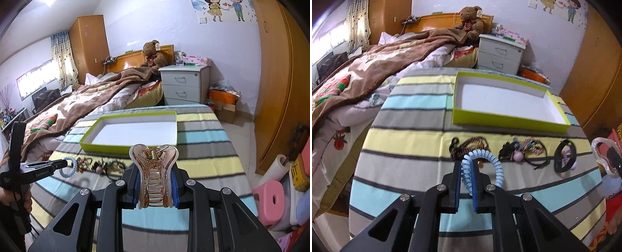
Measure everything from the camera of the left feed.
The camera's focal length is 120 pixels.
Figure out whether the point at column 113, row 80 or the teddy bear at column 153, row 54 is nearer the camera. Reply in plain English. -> Out of the teddy bear at column 153, row 54 and the point at column 113, row 80, closest to the camera is the teddy bear at column 153, row 54.
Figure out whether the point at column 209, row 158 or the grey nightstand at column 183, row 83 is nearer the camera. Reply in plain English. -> Out of the grey nightstand at column 183, row 83 and the point at column 209, row 158, closest to the camera is the point at column 209, row 158.
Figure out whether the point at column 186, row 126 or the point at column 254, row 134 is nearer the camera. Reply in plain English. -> Out of the point at column 254, row 134 and the point at column 186, row 126, closest to the camera is the point at column 186, row 126.
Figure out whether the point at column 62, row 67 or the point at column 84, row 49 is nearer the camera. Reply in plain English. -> Out of the point at column 84, row 49 and the point at column 62, row 67, closest to the camera is the point at column 84, row 49.
